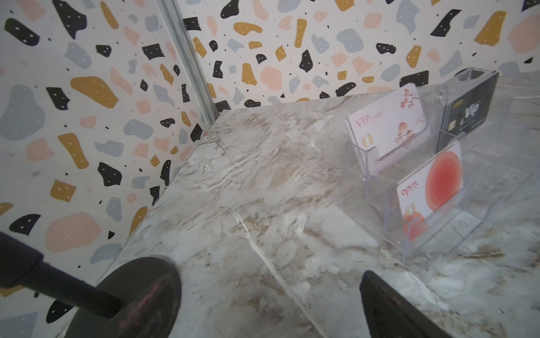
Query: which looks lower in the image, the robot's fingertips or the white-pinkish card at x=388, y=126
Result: the robot's fingertips
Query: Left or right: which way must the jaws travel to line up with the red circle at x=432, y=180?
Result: right
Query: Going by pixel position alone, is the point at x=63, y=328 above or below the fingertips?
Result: below
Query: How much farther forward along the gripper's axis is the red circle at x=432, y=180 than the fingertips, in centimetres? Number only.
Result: 8.5
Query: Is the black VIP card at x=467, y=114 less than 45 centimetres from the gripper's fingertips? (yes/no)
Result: yes
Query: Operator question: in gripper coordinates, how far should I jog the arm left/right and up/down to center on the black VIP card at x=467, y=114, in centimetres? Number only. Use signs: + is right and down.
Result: (20.2, -5.3)
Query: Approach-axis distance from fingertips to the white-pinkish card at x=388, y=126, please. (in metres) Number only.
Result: 0.120
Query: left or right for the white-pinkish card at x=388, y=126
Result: right
